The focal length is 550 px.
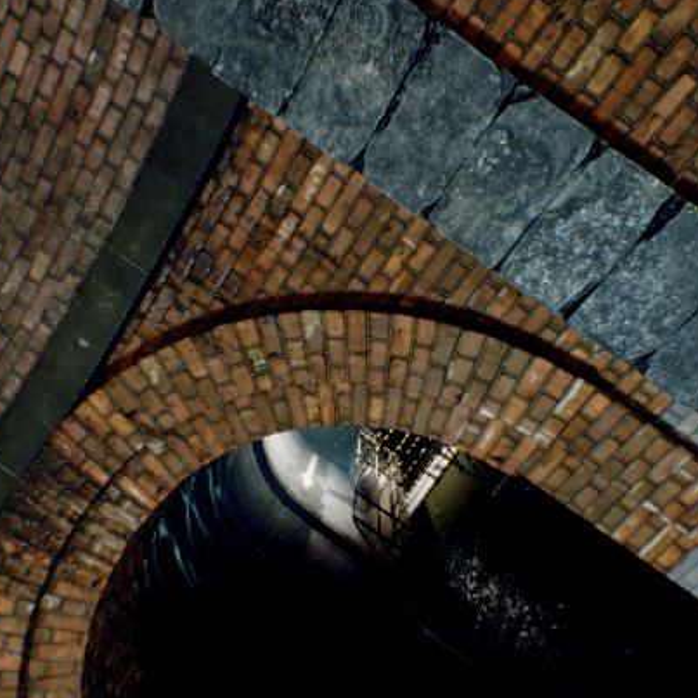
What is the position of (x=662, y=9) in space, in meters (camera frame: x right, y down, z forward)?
(1.20, -1.30, 2.10)

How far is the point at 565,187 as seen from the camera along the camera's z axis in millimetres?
2269

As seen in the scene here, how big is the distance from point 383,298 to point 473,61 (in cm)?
113

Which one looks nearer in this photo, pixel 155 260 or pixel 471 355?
pixel 471 355

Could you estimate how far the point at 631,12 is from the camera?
2.13 meters

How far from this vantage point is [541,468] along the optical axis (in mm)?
2958

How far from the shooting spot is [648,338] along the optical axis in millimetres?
2406

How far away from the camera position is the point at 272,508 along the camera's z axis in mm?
10389

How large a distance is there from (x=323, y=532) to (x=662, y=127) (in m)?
10.0

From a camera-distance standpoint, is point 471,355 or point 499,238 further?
point 471,355

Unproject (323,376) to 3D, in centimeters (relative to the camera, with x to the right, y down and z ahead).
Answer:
(-13, 14, 285)

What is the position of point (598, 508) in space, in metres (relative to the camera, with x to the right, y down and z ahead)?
(1.35, 0.86, 2.96)

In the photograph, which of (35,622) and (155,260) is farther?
(35,622)

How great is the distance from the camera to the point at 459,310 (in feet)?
9.05

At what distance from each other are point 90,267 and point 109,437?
93cm

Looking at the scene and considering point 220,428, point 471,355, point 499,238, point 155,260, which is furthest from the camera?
point 220,428

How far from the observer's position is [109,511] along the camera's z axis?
325cm

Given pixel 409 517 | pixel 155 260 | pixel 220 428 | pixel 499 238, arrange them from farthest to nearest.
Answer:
pixel 409 517 > pixel 220 428 > pixel 155 260 > pixel 499 238

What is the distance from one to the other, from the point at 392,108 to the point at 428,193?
380 mm

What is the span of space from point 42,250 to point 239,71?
1.50 m

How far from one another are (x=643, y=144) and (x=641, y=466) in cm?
150

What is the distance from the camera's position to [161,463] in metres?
3.20

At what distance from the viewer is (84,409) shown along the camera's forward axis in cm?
303
